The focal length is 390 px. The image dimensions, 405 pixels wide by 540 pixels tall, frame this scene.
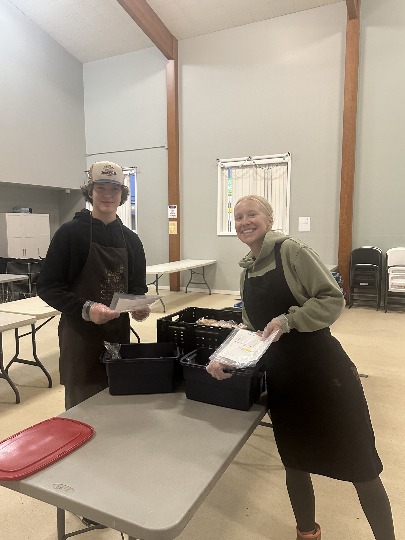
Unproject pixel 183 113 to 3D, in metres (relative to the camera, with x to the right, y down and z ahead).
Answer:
(-0.40, -3.26, 8.05)

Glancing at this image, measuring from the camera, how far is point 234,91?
7.54m

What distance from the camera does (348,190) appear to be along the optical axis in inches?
262

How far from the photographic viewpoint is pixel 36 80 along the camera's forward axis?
26.1ft

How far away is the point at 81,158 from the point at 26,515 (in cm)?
849

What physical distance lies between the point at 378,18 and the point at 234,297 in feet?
17.4

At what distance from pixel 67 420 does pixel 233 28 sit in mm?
8083

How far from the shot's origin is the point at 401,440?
2.60 metres

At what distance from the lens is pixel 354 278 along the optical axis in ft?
21.7

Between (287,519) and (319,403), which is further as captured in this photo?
(287,519)

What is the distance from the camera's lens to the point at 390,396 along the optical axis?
3.26 metres

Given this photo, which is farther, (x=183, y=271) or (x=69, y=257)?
(x=183, y=271)

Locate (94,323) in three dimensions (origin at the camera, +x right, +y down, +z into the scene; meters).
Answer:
(-0.52, 0.26, 1.85)

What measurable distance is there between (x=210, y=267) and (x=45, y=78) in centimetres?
530

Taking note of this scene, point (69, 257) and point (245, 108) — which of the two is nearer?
point (69, 257)

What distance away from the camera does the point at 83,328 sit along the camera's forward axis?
6.04ft

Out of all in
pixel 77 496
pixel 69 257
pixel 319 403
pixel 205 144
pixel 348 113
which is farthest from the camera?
pixel 205 144

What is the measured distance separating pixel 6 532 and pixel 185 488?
1.35 metres

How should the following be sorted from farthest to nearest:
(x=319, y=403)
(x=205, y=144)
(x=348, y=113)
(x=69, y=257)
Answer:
1. (x=205, y=144)
2. (x=348, y=113)
3. (x=69, y=257)
4. (x=319, y=403)

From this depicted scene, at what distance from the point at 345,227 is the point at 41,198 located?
7301 mm

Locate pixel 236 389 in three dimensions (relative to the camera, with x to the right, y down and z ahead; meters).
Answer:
(0.13, 0.45, 1.44)

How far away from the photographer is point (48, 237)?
9234 millimetres

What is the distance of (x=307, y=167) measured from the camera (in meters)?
7.07
